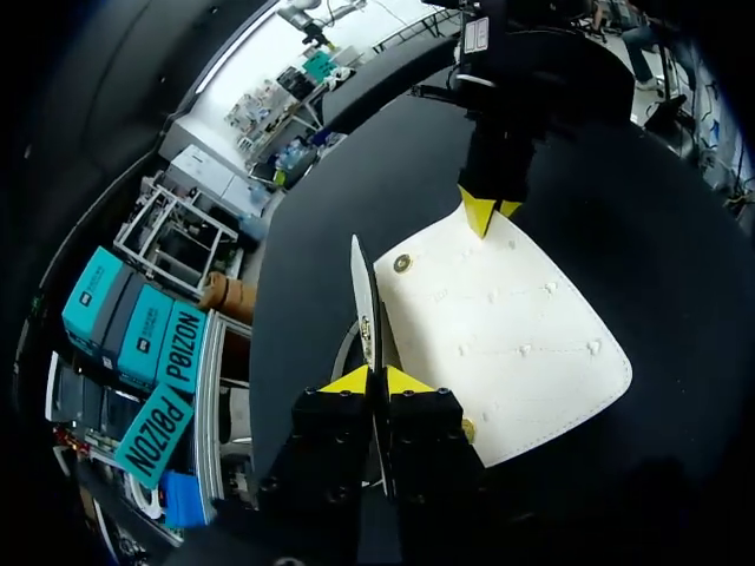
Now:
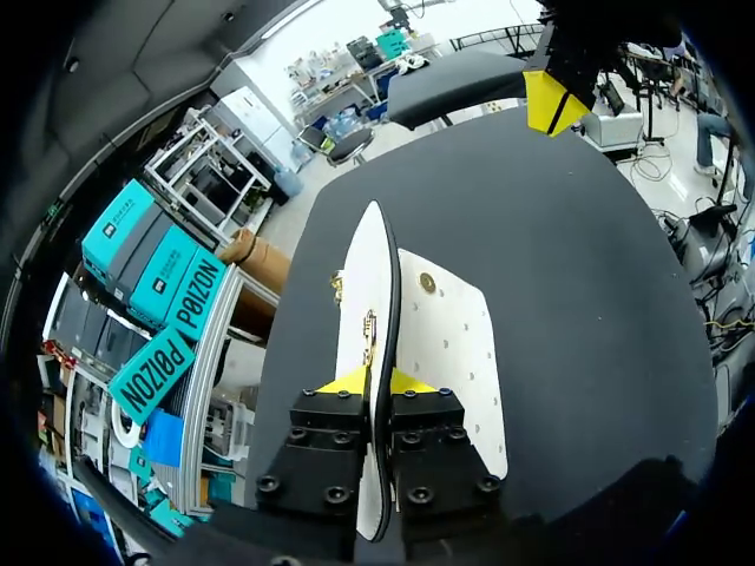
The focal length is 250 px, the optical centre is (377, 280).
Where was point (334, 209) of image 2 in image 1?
[288, 219]
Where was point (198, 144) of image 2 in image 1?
[159, 210]
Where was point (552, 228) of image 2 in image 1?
hidden
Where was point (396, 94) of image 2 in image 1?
[330, 107]
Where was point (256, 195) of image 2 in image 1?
[227, 248]
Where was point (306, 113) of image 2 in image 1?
[254, 157]
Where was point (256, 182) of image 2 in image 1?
[223, 235]
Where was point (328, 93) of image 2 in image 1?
[271, 132]
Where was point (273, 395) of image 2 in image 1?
[262, 419]
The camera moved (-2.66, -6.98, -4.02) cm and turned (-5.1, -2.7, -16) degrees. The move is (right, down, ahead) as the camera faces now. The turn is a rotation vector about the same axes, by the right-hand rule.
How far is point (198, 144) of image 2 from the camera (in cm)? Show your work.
Same point in image 1: (159, 210)
Lens distortion: too large to triangulate
Estimated depth ≈ 269.4 cm
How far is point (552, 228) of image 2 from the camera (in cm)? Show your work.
Same point in image 1: hidden, so can't triangulate
Estimated depth ≈ 26.7 cm
